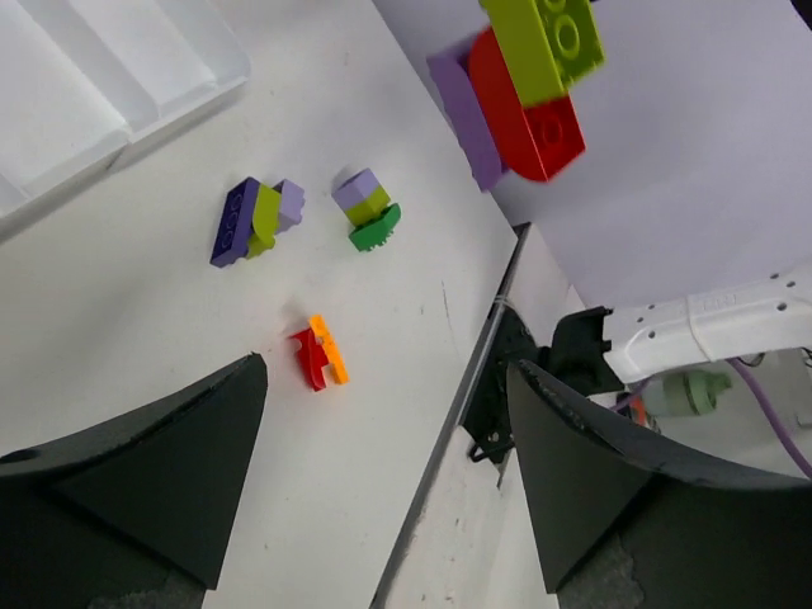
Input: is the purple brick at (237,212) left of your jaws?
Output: Yes.
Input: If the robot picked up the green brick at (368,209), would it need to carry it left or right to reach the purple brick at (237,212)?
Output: Left.
